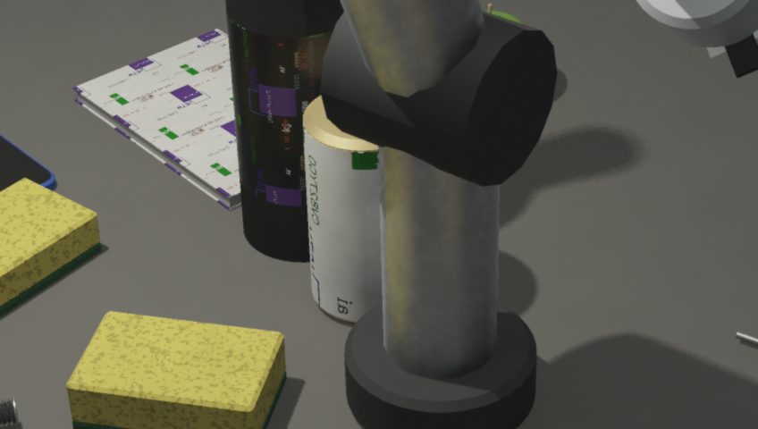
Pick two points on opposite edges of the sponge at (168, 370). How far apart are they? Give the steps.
Actual span ≈ 10.9 cm
Endpoints: (74, 370), (284, 370)
Span in the image = 284 - 74 = 210 px
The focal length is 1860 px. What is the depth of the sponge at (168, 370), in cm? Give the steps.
Distance = focal length · actual span / span in the image = 1860 · 10.9 / 210 = 96.5 cm
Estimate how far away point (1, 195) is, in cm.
109.7
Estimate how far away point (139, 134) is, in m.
1.18
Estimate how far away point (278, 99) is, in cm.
102.2
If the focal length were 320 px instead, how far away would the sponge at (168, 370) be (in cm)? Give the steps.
Distance = focal length · actual span / span in the image = 320 · 10.9 / 210 = 16.6 cm
